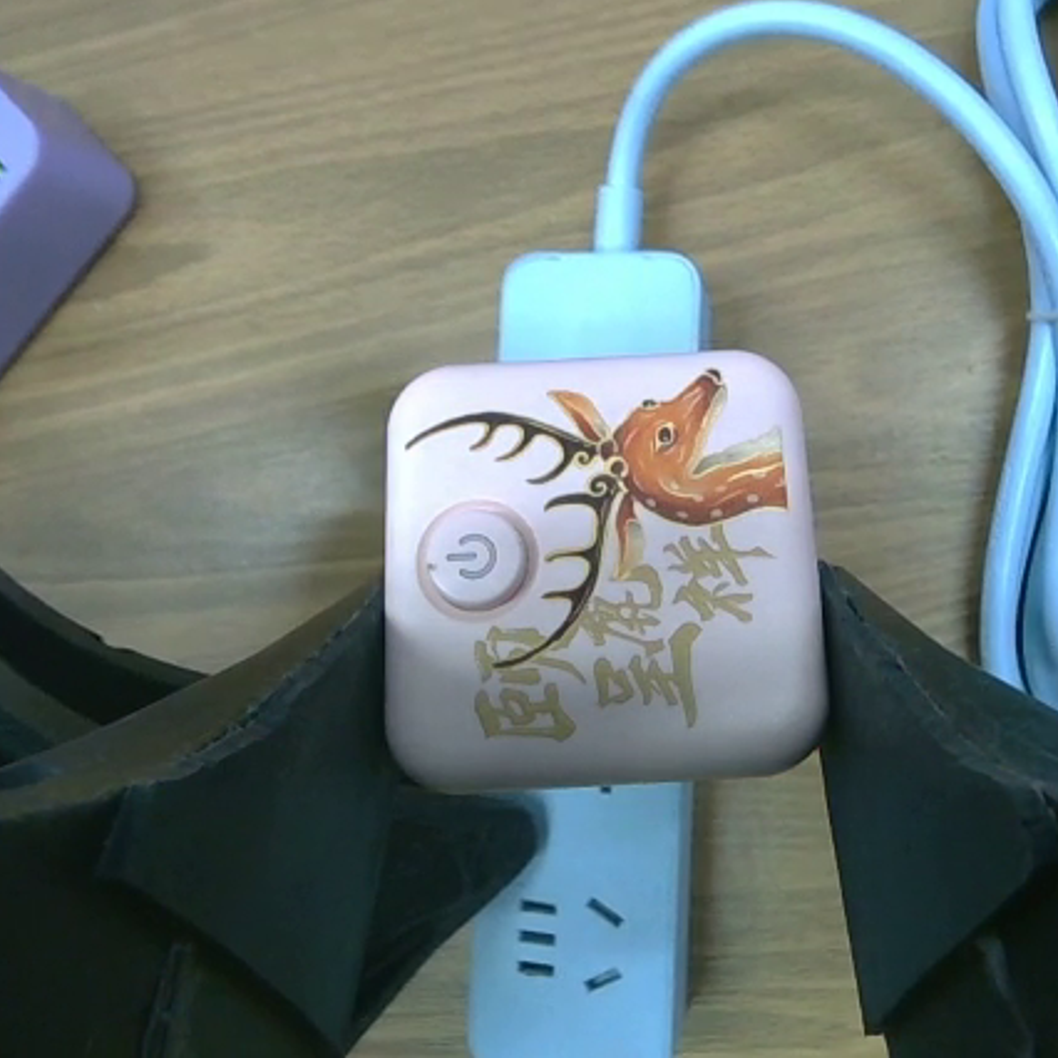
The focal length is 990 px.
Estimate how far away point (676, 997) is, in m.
0.196
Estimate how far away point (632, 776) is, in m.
0.121
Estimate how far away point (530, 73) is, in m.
0.242
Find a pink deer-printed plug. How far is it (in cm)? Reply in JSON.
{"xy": [602, 567], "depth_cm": 12.2}
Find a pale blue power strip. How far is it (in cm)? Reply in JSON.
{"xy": [579, 947], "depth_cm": 19.6}
